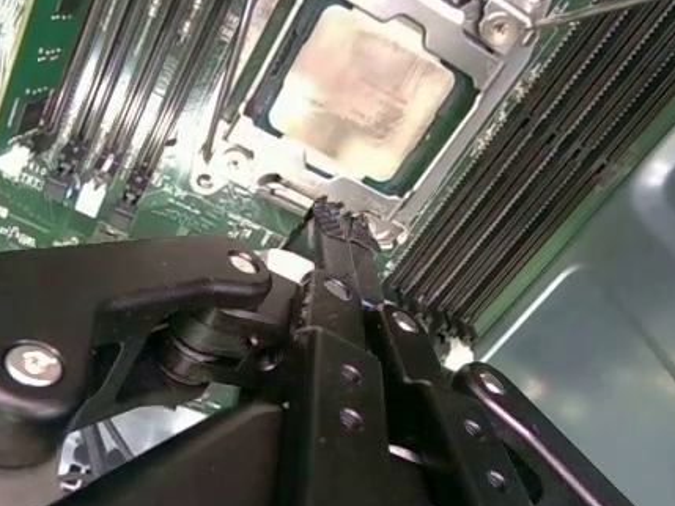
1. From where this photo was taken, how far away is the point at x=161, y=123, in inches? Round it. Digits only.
7
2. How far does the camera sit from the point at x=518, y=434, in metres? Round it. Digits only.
0.11
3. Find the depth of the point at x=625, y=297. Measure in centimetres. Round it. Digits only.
19
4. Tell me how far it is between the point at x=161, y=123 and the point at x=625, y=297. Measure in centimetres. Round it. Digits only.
15
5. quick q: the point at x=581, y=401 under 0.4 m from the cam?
yes
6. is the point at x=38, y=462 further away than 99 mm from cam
no
